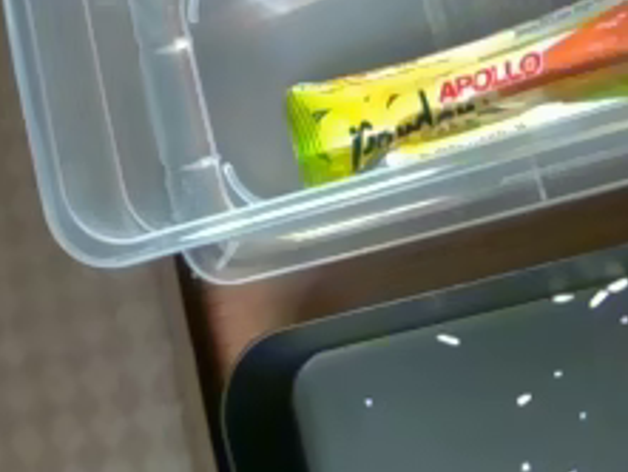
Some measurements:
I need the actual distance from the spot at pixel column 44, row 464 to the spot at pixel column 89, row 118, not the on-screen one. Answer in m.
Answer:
Around 0.153 m.
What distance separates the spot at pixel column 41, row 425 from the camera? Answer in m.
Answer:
Around 0.344 m.
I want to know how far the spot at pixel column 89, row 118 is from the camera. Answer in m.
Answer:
Around 0.253 m.
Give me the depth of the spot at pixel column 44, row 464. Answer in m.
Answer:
Around 0.343 m.
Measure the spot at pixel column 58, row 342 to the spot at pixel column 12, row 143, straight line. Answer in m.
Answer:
Around 0.081 m.
